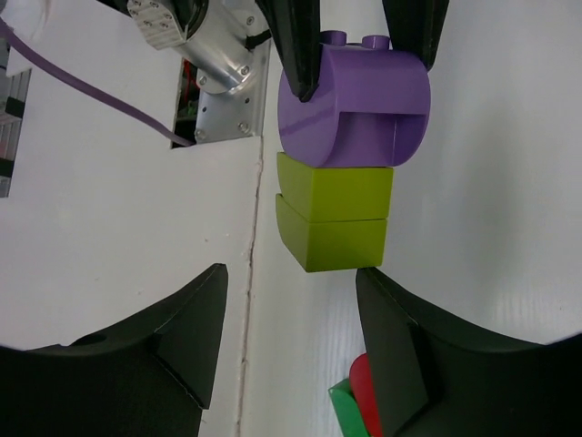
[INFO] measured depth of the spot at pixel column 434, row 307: 0.098 m
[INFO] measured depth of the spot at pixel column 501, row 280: 0.253 m
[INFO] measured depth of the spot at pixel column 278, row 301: 0.333 m
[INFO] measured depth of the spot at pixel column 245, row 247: 0.357 m
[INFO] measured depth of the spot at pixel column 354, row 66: 0.104 m
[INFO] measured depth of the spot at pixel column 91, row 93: 0.237 m
